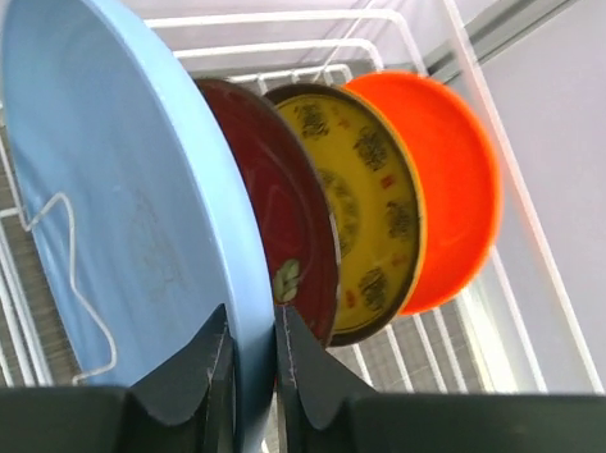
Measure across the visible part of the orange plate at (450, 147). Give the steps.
Physical size ≈ 12.6 cm
Opposite edges: (409, 73), (461, 289)
Apparent size = sqrt((461 - 409)^2 + (289 - 73)^2) = 222 px
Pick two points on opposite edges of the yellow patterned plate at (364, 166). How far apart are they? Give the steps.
Physical size ≈ 12.5 cm
Opposite edges: (328, 87), (389, 320)
Apparent size = sqrt((389 - 328)^2 + (320 - 87)^2) = 241 px
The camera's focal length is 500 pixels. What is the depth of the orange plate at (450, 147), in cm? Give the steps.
Distance = focal length * physical size / apparent size = 500 * 12.6 / 222 = 28.4 cm
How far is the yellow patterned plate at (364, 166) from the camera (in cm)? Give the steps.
Distance = focal length * physical size / apparent size = 500 * 12.5 / 241 = 25.9 cm
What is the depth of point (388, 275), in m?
0.263
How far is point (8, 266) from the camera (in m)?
0.283
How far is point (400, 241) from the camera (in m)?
0.255
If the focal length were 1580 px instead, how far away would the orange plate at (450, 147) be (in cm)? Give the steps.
Distance = focal length * physical size / apparent size = 1580 * 12.6 / 222 = 89.7 cm
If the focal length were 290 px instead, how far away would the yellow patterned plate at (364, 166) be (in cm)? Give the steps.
Distance = focal length * physical size / apparent size = 290 * 12.5 / 241 = 15.0 cm
